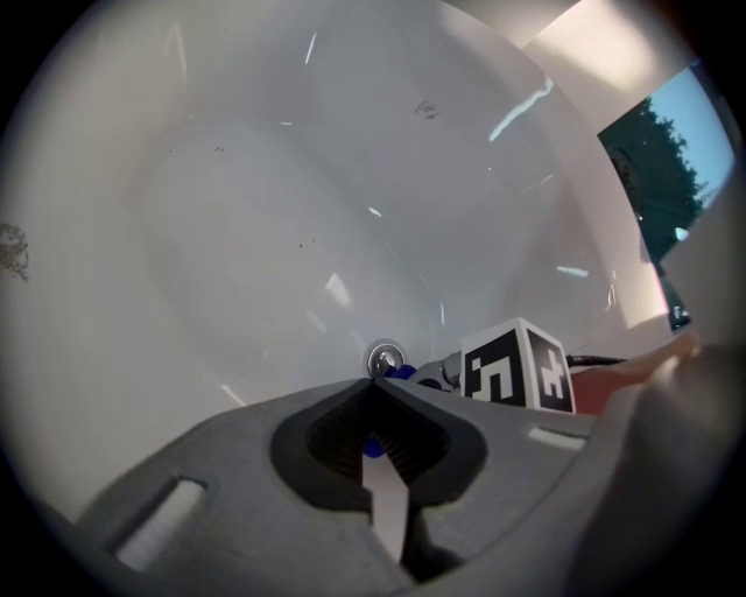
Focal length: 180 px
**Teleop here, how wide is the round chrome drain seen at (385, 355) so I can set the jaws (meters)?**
0.067 meters

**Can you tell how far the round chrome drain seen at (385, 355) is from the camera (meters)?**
0.294 meters

